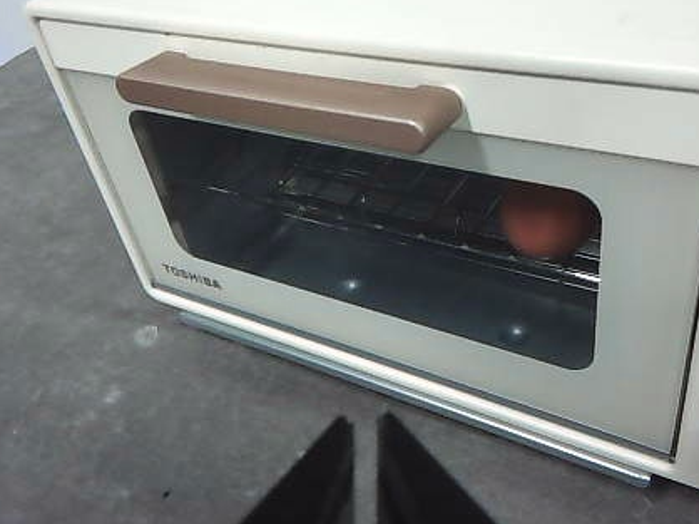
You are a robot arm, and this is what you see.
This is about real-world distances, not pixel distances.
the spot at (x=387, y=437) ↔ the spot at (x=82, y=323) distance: 41.2 centimeters
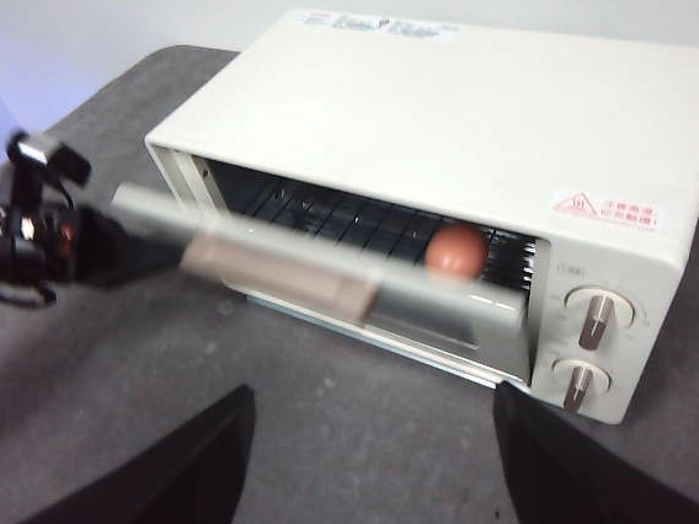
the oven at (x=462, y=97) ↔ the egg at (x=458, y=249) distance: 10.7 centimeters
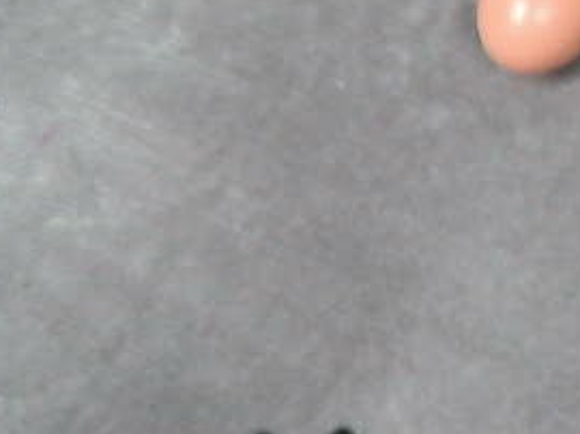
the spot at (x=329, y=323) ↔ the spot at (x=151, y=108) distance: 13.4 centimeters
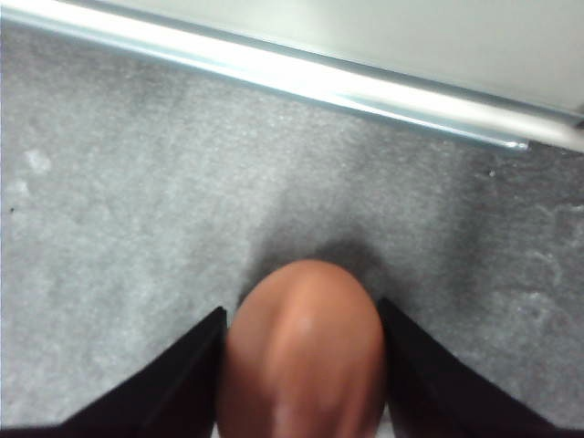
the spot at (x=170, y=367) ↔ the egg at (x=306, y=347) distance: 2.9 centimeters
